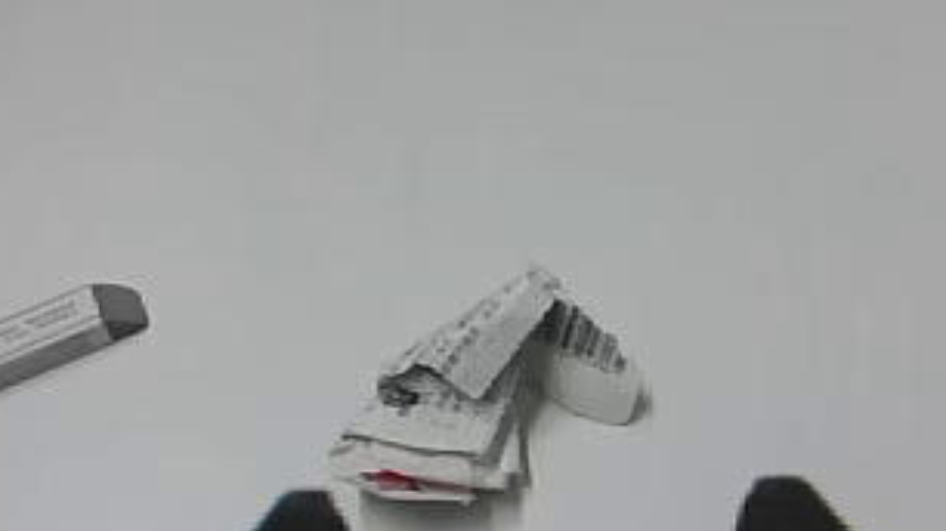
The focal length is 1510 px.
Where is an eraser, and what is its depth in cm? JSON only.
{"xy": [81, 322], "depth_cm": 39.3}
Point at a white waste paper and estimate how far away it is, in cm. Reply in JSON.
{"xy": [434, 436], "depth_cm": 36.1}
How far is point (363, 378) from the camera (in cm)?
38.6
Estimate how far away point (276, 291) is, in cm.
40.5
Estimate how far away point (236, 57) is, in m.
0.46
